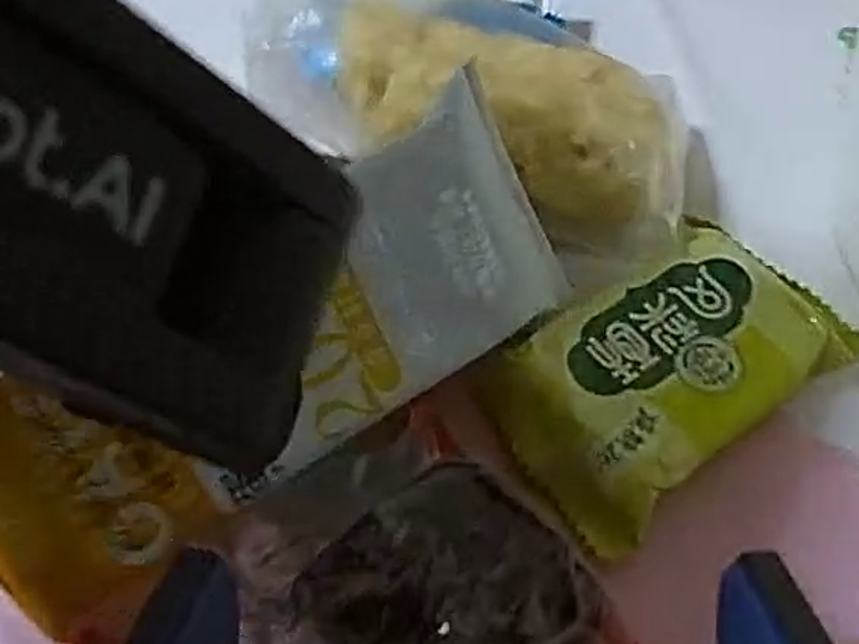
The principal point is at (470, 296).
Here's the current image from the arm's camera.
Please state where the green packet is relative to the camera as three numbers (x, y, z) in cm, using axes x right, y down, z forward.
(3.5, 0.9, 17.3)
